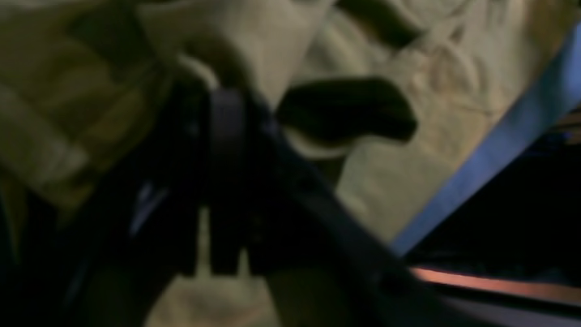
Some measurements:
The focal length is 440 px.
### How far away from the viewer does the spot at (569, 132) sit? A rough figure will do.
0.90 m.

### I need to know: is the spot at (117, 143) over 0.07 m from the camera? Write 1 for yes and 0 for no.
1

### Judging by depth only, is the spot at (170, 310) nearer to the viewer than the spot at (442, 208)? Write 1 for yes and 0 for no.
1

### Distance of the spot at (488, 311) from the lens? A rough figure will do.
0.33 m.

